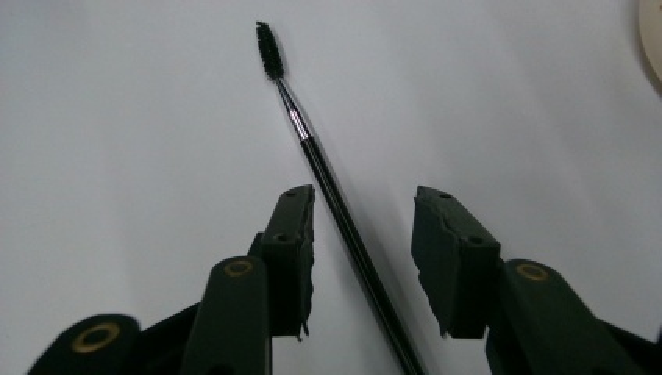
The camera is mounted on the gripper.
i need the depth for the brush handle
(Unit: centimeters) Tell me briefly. Looks like 12.3cm.
